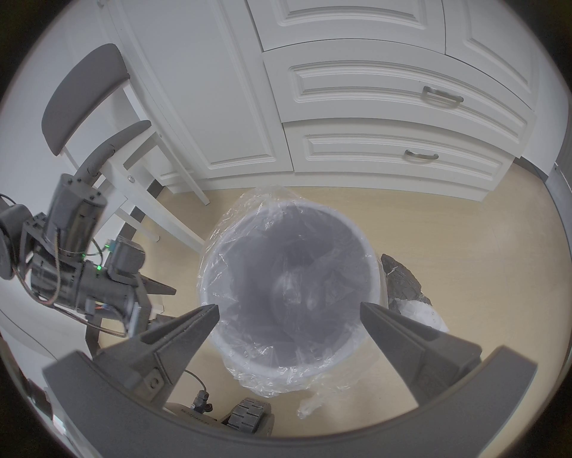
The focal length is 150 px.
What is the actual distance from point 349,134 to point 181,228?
467 millimetres

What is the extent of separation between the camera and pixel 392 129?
0.992 feet

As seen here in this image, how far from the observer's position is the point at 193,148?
0.491 m

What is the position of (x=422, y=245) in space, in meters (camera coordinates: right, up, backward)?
(0.403, -0.047, -0.362)

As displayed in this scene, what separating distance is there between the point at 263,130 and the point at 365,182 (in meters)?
0.376

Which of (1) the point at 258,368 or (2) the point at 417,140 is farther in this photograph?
(2) the point at 417,140

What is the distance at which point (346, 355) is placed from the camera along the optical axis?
4.76 inches

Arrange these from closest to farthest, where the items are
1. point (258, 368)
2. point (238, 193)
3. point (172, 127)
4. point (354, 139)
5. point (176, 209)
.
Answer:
point (258, 368), point (354, 139), point (172, 127), point (238, 193), point (176, 209)

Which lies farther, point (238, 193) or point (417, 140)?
point (238, 193)

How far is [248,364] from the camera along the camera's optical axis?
0.422ft

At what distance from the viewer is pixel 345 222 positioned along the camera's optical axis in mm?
190

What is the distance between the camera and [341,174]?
488 mm

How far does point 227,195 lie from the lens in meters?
0.667

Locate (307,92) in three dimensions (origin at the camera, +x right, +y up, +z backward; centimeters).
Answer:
(4.8, 31.0, -27.8)

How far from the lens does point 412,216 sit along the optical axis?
0.415 metres

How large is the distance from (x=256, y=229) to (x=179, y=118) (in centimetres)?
50.0

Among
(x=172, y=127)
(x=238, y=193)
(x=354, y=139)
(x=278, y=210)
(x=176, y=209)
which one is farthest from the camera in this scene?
(x=176, y=209)

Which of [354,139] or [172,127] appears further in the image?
[172,127]

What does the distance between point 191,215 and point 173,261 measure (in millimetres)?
234

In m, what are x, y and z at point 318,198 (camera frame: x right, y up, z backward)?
(0.117, 0.110, -0.540)

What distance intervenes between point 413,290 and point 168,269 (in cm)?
78.6

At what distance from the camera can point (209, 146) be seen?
47.9 cm

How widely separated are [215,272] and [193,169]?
0.591 meters
